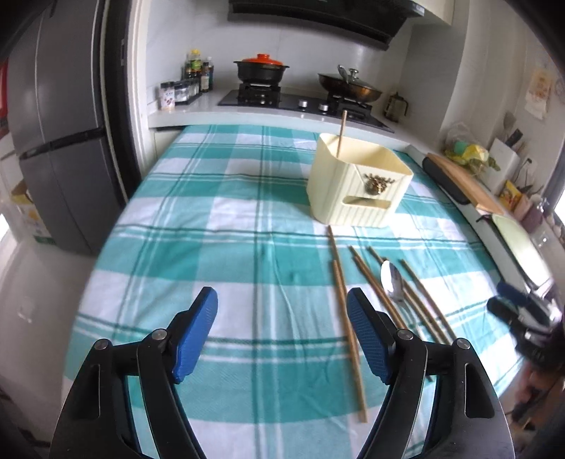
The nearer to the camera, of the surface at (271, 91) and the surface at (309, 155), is the surface at (309, 155).
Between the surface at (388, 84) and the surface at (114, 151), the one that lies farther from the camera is the surface at (388, 84).
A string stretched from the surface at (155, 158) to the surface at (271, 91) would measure 56.5 cm.
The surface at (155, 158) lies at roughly 71.1 cm from the camera.
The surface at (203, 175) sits 44.4 cm from the camera.
